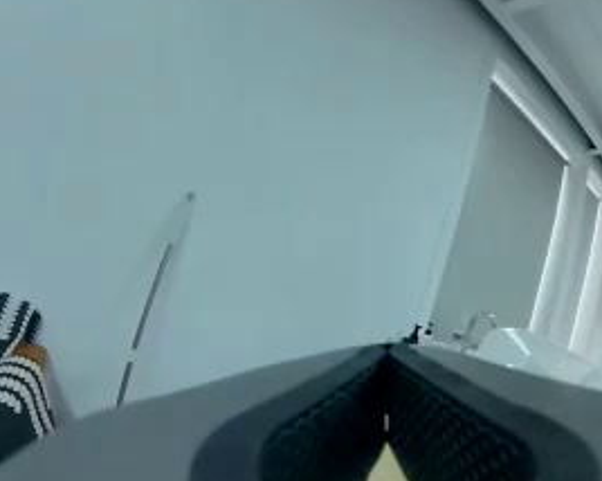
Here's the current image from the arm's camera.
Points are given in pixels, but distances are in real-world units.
Input: How distant is the spot at pixel (493, 248) from the spot at pixel (560, 194)? Round it.
Output: 116 cm.
Input: What's the range from the camera to the spot at pixel (560, 194)? Round it.
Output: 237 cm.
Input: The spot at pixel (250, 23) is less than 200 cm from camera, true? Reply YES or NO.
Output: YES.
Input: What's the range from the camera to the spot at pixel (439, 21)? Round it.
Output: 141 cm.
Input: Looking at this photo, what's the depth of the spot at pixel (403, 162)? Round it.
Output: 143 cm.
